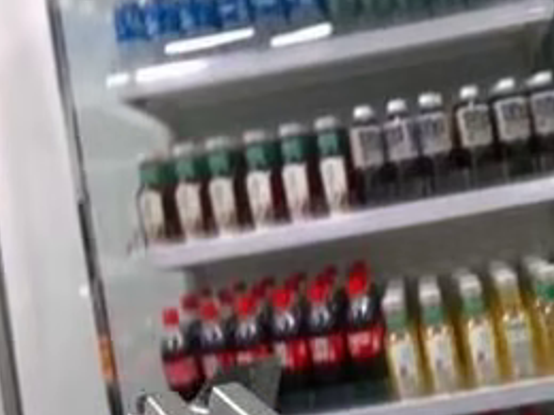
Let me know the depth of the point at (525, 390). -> 4.0 feet
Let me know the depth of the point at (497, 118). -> 4.2 feet
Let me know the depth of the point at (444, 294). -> 4.4 feet
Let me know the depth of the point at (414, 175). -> 4.4 feet
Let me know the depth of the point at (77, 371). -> 6.8 feet
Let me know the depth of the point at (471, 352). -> 4.1 feet
